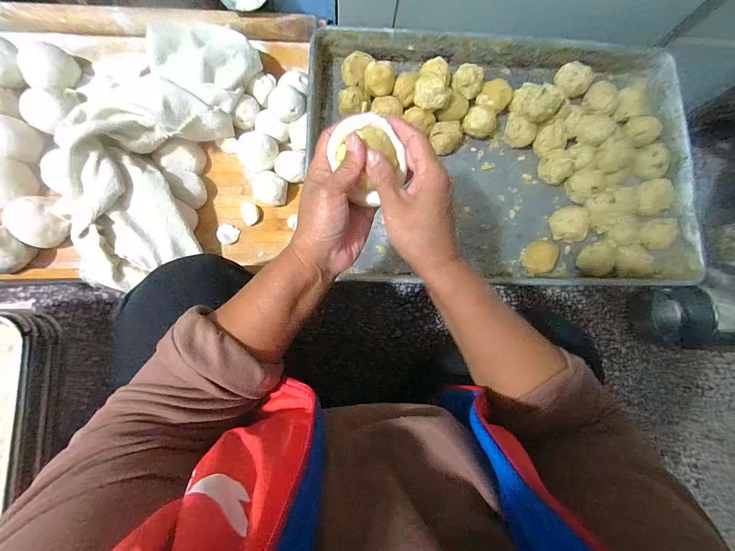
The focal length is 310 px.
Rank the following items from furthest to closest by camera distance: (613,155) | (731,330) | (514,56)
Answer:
(731,330), (514,56), (613,155)

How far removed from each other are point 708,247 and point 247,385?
2.146ft

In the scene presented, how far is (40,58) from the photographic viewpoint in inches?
17.92

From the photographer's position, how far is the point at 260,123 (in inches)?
19.13

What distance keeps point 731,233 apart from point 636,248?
4.74 inches

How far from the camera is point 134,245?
1.354ft

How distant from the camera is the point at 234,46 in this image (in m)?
0.45

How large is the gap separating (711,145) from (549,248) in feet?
2.74

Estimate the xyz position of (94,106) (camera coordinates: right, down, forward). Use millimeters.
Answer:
(-351, -217, 403)

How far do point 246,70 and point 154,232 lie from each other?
269 mm

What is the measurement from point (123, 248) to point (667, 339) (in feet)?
3.69

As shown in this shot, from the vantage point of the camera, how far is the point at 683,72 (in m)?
0.71

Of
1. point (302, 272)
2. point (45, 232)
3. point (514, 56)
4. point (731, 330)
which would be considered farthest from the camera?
point (731, 330)

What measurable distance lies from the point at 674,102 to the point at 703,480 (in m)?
0.85

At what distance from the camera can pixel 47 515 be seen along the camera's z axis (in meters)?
0.17

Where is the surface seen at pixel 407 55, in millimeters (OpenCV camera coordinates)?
(65, -361, 515)

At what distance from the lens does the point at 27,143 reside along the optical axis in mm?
449

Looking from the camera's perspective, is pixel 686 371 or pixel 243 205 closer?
pixel 243 205

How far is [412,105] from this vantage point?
495 millimetres

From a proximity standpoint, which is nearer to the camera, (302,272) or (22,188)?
(302,272)

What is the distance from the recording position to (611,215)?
46.2 cm

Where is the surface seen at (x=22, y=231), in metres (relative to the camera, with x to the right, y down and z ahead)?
(-0.462, -0.059, 0.420)
